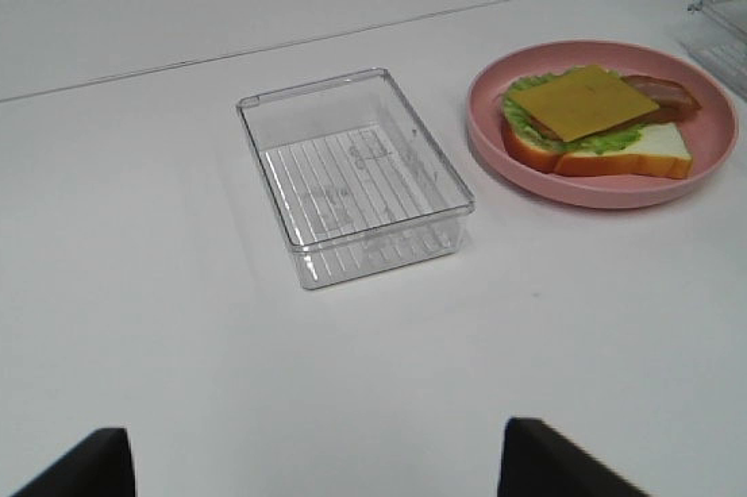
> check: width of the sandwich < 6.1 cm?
No.
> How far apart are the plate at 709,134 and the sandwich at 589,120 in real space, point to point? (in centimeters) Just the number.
10.1
